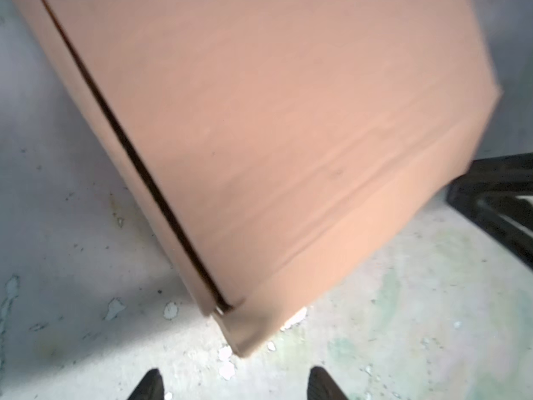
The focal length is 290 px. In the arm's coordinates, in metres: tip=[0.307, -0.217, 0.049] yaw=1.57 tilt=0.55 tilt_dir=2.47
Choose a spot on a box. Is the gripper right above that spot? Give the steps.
Box: pixel (274, 71)
Spot straight below the gripper: (198, 327)
Gap right in the picture ≈ 0.015 m
Gap up in the picture ≈ 0.094 m
Picture right, in the arm's axes = (cos(yaw), sin(yaw)) = (cos(1.57), sin(1.57)) = (0.001, 1.000)
Picture up, in the arm's axes = (-sin(yaw), cos(yaw)) = (-1.000, 0.001)
Move = gap right * picture right + gap up * picture up = 0.015 * (0.001, 1.000) + 0.094 * (-1.000, 0.001) = (-0.094, 0.015) m
New position = tip + move = (0.307, -0.217) + (-0.094, 0.015) = (0.213, -0.202) m
Length of the move = sqrt((-0.094)^2 + 0.015^2) = 0.095 m
Lined up (within 0.02 m)? 0.095 >= 0.02, so no
